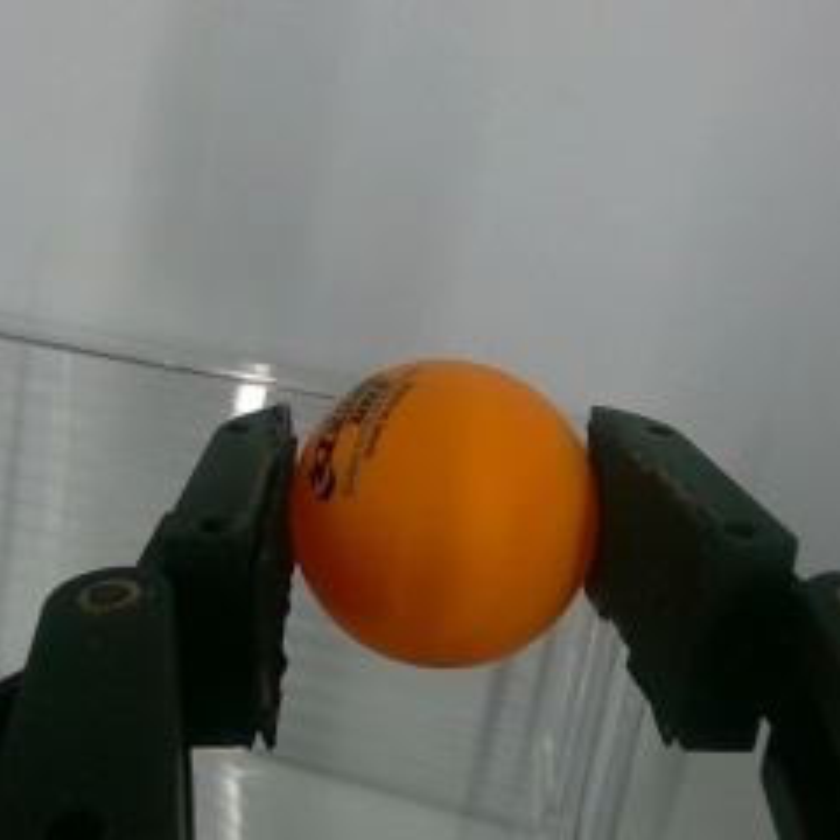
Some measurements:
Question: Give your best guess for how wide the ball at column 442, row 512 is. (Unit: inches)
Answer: 1.3 in

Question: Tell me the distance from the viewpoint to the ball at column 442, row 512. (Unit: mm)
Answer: 75 mm

